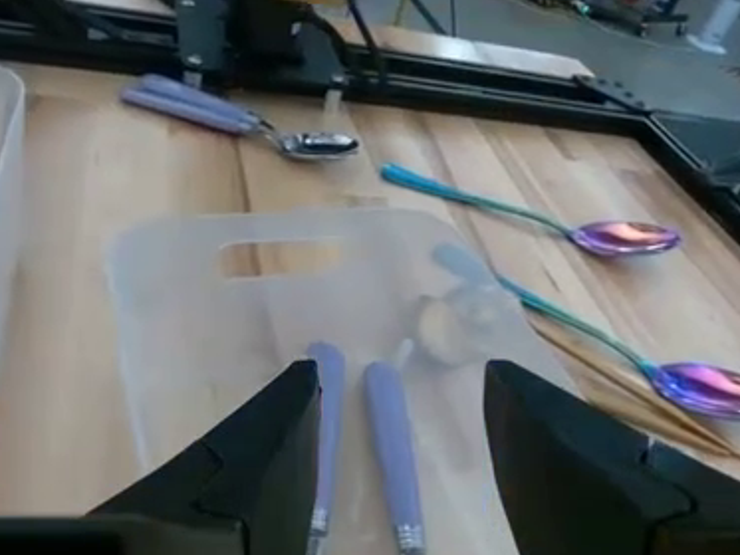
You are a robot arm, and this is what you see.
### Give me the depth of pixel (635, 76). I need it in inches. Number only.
143.2

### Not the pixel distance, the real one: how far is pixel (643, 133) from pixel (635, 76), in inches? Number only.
133.4

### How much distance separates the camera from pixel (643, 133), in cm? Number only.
63.8

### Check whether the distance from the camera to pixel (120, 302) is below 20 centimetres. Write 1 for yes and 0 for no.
0

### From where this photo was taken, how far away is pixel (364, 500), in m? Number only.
0.266

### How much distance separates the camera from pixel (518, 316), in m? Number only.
0.385

